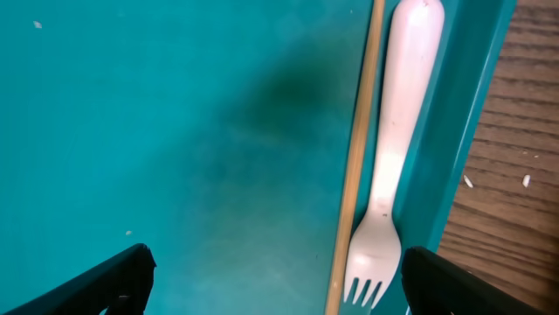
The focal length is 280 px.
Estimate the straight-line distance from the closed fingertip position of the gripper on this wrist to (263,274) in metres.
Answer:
0.078

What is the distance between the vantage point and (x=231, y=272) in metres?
0.168

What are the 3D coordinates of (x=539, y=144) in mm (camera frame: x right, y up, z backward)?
(124, 5, -132)

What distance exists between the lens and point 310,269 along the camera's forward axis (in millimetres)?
160

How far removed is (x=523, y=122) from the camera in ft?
0.432

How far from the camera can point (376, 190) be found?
140 millimetres

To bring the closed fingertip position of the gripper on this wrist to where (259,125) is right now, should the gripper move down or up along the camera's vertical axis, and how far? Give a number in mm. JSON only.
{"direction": "up", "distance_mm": 51}

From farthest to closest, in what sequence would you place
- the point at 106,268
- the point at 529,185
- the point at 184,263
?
1. the point at 184,263
2. the point at 529,185
3. the point at 106,268

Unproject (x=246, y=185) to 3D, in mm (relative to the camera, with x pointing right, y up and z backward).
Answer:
(-17, -16, -157)

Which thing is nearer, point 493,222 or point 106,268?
point 106,268

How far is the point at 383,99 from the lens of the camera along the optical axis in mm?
133

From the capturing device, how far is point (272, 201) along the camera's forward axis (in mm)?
156

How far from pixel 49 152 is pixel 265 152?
0.450 feet

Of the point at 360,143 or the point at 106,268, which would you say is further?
the point at 360,143

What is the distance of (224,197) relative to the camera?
16.1 cm

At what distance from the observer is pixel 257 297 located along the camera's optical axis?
0.552 feet

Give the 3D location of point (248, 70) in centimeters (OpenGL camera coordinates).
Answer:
(-1.5, 4.4, -14.6)

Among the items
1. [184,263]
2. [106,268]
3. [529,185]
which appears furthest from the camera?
[184,263]

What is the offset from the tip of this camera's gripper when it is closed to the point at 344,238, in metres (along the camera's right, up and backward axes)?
(0.035, -0.008, -0.053)

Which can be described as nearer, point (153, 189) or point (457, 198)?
point (457, 198)

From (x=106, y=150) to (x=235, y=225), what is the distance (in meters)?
0.089

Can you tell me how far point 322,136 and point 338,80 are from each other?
0.029 m

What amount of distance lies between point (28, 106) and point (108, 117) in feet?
0.180

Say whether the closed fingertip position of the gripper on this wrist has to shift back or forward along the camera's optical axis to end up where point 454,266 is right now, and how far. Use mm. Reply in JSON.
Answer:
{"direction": "back", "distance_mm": 20}

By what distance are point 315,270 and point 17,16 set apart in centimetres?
22.3

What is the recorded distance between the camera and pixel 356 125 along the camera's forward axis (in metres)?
0.138

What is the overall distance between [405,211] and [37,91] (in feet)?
0.724
